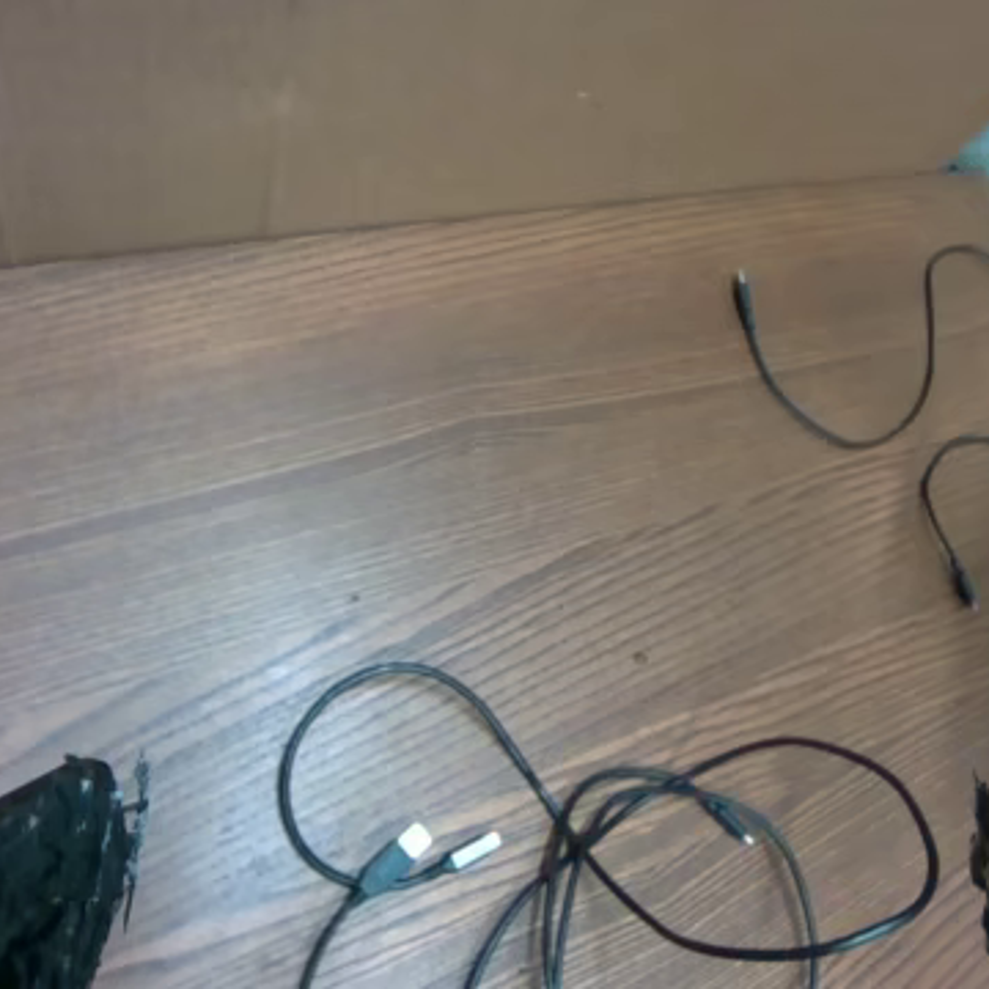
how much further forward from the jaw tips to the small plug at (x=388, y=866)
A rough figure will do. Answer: 25 cm more.
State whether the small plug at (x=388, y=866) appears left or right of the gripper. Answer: Should be left.
